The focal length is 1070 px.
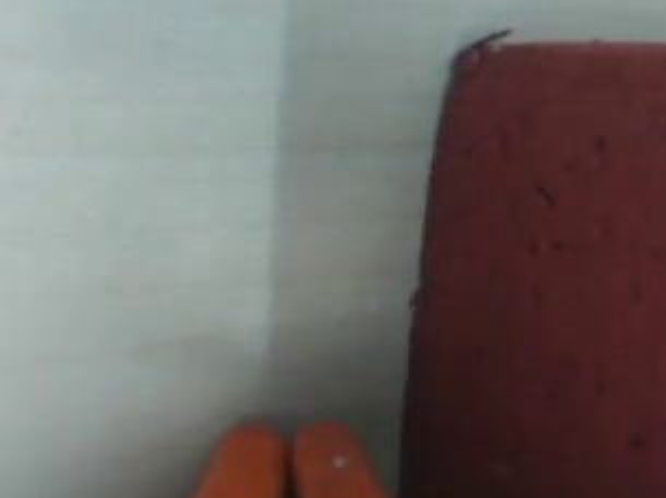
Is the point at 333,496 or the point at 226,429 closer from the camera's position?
the point at 333,496

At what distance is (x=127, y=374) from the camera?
0.370 ft

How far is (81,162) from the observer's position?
10.5 centimetres

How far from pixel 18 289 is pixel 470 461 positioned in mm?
51

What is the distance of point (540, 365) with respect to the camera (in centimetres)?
10.7

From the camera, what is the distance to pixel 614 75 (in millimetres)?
100

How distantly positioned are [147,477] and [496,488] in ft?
0.12

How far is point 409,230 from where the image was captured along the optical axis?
126mm

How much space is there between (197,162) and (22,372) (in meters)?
0.03

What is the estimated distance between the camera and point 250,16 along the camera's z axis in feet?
0.36

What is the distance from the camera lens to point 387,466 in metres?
0.13

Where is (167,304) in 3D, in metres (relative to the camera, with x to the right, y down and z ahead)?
(-0.018, 0.006, 0.113)

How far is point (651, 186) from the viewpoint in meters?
0.10

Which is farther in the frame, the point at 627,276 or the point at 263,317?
the point at 263,317

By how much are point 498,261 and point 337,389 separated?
0.03m

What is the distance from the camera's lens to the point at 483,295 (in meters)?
0.12

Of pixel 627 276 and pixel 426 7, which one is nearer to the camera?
pixel 627 276

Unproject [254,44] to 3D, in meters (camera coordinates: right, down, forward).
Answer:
(-0.008, -0.021, 0.112)

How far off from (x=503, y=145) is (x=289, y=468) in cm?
4.0

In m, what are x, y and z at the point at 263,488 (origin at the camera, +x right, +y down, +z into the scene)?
(-0.007, 0.022, 0.100)

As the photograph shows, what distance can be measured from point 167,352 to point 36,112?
2.9 centimetres
